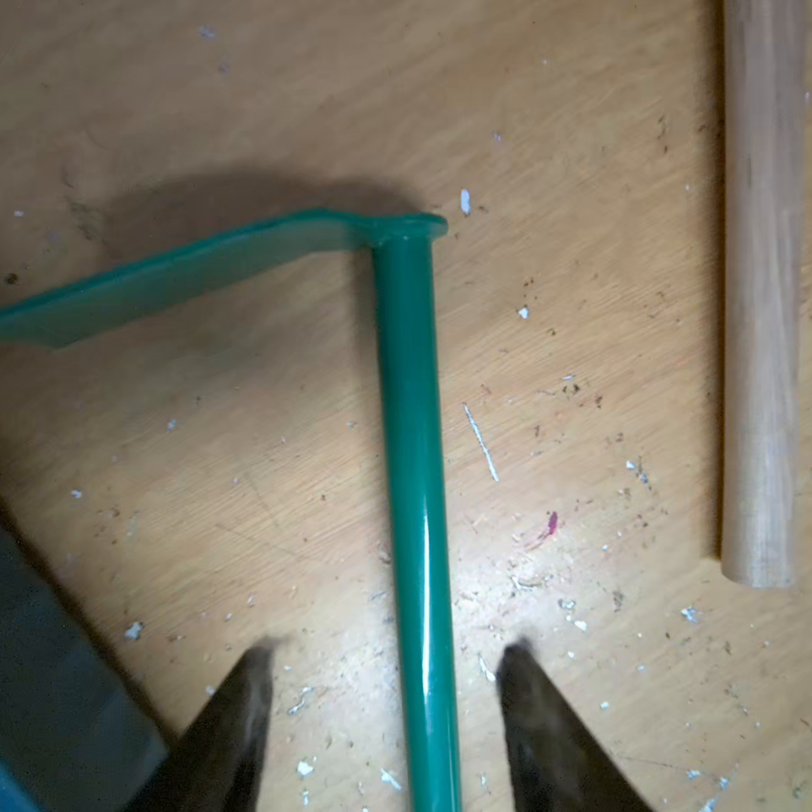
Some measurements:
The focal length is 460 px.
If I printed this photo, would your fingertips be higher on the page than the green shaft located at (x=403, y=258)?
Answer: no
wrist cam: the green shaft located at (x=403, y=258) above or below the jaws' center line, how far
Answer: up by 6.2 cm
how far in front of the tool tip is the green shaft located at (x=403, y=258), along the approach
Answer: ~9.0 cm
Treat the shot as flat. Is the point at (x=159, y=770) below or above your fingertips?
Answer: below
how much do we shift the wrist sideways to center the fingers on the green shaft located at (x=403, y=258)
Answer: right by 1.0 cm
